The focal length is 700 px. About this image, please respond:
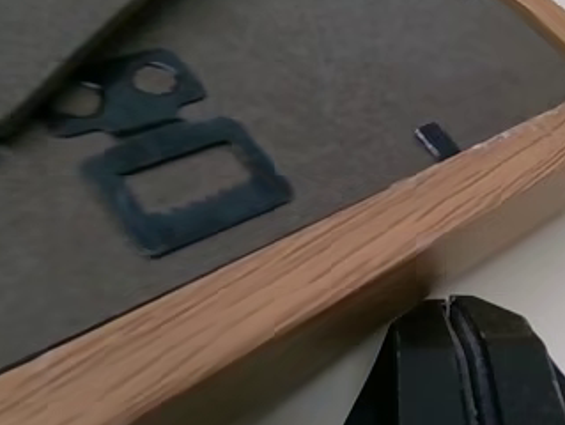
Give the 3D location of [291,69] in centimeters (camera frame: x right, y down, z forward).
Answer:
(0.2, -2.1, 10.7)

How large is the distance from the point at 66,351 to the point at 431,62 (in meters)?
0.076

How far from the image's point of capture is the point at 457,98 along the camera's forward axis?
11.1 centimetres

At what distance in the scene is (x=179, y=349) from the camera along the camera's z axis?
6.9 centimetres

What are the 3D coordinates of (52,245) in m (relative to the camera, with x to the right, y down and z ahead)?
(-0.024, 0.004, 0.078)

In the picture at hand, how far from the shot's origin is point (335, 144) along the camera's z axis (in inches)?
3.88

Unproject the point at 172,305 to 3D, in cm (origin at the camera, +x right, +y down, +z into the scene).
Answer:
(-1.1, 1.0, 7.3)

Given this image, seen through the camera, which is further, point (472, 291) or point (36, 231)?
point (472, 291)

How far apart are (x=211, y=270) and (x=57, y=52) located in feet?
0.119

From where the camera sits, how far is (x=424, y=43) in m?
0.119

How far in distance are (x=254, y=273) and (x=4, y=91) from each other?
0.124 ft

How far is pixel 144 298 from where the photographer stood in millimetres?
75

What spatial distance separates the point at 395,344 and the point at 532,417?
22 millimetres

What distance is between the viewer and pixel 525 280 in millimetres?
122

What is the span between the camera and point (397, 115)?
0.345ft

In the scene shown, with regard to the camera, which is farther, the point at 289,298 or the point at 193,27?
the point at 193,27

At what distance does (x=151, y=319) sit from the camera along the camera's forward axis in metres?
0.071

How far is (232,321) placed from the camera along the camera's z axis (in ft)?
0.237

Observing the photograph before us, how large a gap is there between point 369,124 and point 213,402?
0.157 feet

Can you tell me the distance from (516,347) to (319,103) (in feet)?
0.155
